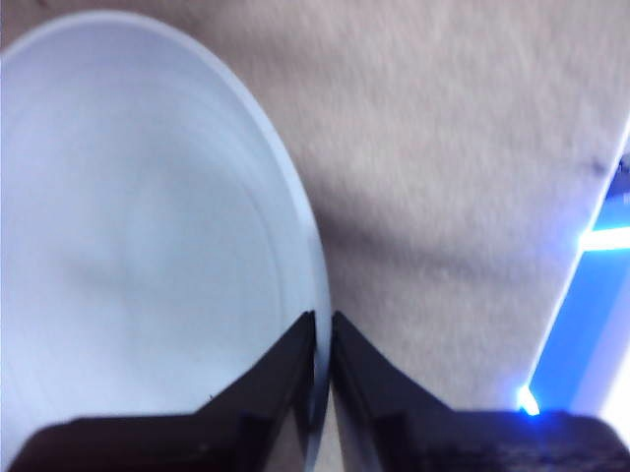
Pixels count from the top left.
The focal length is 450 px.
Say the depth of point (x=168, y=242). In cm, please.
19.2 cm.
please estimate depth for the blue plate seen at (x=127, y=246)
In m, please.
0.197 m.
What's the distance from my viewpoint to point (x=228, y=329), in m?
0.184 m.
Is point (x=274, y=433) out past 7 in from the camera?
No.
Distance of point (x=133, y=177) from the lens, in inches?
7.5 in.
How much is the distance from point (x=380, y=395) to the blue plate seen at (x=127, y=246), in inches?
5.9 in.
